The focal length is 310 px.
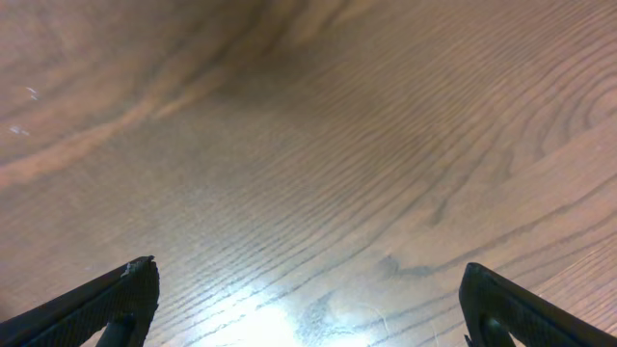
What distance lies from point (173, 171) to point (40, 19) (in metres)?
0.137

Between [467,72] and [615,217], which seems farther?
[615,217]

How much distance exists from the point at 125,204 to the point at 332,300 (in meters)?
0.172

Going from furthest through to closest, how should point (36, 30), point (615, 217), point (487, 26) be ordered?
point (615, 217) > point (487, 26) > point (36, 30)

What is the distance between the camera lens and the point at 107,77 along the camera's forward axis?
0.222 m

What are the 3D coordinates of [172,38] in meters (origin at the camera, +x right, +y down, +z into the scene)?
(-0.097, -0.098, 0.227)

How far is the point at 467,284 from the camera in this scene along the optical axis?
0.091 meters

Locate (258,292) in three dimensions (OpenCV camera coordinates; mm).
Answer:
(-36, 93, 240)

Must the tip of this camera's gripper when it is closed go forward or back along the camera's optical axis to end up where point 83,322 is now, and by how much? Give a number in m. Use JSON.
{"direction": "back", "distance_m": 0.028}

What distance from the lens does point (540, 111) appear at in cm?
26.6

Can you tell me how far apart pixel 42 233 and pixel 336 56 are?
250mm

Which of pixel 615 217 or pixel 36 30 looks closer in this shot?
pixel 36 30

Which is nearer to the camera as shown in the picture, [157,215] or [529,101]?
[157,215]

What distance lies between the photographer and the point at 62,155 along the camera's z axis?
0.220m

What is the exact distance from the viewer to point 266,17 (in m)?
0.235

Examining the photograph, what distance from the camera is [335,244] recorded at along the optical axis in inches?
9.72

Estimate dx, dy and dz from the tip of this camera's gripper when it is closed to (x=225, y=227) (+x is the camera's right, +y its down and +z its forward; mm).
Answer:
(-60, 7, 141)

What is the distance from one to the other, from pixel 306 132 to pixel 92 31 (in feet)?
0.553

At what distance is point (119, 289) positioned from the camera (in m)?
0.078

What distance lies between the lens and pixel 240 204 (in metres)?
0.236

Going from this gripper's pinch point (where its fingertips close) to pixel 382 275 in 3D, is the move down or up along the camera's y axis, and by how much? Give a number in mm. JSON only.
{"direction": "down", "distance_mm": 49}

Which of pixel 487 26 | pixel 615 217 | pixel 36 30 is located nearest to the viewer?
pixel 36 30

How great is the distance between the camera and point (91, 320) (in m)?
0.069

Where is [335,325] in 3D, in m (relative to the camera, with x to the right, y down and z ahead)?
(0.023, 0.122, 0.249)

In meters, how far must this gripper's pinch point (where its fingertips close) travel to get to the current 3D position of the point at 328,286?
0.163

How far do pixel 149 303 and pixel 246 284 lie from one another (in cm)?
15.3

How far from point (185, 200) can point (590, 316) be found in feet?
1.206
